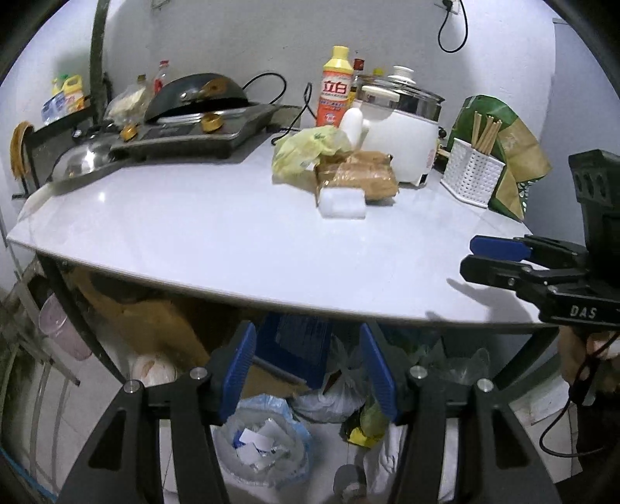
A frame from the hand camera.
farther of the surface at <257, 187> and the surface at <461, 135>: the surface at <461, 135>
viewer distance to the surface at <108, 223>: 24.5 cm
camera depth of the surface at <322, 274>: 21.6 cm
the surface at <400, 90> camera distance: 27.9 cm
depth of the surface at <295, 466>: 39.8 cm
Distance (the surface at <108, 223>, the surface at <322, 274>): 30.2 cm
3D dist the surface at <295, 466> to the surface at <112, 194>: 67.1 cm
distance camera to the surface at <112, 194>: 30.5 cm
